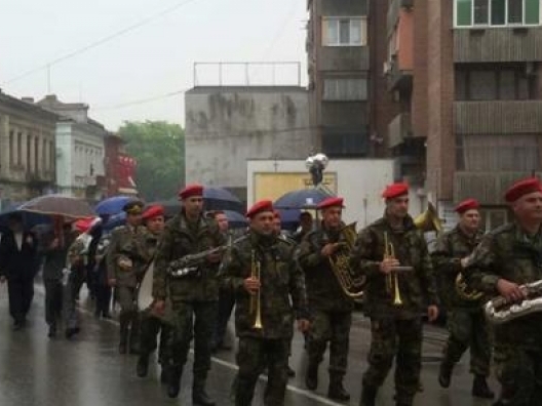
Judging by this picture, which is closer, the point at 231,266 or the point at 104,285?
the point at 231,266

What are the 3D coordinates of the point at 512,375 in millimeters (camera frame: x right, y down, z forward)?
(1553, 1111, 7086)

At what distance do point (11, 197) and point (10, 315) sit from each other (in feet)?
170

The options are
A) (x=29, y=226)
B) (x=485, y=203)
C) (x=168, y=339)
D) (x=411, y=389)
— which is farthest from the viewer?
(x=485, y=203)

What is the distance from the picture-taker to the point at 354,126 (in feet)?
166

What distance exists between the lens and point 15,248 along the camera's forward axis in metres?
17.2

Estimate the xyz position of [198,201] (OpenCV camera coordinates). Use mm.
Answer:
(-660, -14, 10061)

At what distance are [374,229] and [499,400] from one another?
2.09 meters

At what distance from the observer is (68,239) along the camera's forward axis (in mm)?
16956

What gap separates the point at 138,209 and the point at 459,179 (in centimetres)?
2433

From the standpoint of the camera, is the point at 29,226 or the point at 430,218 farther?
the point at 29,226

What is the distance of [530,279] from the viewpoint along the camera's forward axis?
719 centimetres

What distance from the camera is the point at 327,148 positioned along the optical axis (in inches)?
2015

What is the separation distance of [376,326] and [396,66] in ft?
110

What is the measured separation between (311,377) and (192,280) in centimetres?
177

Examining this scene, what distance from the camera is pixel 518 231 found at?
7.32m

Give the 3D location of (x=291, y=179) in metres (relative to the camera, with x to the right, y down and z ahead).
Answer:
(0.74, -0.85, 40.67)

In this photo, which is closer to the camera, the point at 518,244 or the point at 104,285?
the point at 518,244

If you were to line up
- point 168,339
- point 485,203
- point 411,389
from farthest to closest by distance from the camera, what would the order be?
point 485,203
point 168,339
point 411,389

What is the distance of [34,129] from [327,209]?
66.0m

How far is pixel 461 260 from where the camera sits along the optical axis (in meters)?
10.3

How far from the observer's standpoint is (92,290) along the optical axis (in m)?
20.2

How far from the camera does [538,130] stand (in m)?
37.3
